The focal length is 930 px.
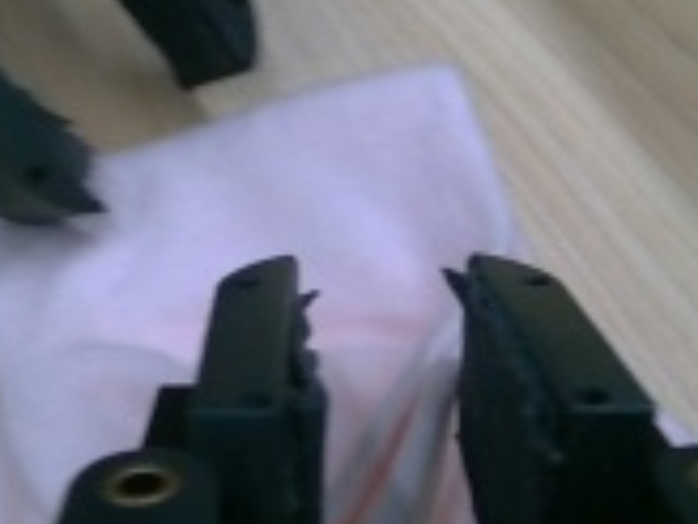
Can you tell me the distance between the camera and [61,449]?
12.0 centimetres

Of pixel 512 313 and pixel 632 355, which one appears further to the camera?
pixel 632 355

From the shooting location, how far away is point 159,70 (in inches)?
6.95

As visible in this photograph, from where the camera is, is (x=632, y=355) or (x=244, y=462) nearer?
(x=244, y=462)

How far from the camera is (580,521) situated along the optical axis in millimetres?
69

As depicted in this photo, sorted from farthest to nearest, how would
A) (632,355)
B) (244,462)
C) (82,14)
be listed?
(82,14) → (632,355) → (244,462)

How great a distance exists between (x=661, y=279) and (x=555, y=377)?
105mm

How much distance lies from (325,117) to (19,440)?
0.070m

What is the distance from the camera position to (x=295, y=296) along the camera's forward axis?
86mm

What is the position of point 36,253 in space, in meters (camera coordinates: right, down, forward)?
(-0.051, -0.001, 0.148)

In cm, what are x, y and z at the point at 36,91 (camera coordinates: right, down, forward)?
(-5.9, -3.2, 17.1)

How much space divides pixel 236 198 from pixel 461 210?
0.116ft

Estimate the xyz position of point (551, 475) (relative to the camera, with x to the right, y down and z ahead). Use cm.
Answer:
(1.5, 1.6, 6.8)

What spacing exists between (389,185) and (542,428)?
0.246 feet

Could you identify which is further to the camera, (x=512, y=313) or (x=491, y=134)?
(x=491, y=134)

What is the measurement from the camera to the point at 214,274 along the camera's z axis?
0.138 meters

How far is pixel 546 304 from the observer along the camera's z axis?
0.271ft

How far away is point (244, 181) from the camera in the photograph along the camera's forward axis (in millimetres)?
148

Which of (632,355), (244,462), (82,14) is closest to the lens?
(244,462)

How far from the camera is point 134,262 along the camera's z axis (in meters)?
0.142

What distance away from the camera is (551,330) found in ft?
0.256

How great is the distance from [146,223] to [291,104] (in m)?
0.033

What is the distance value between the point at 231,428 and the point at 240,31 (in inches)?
4.15
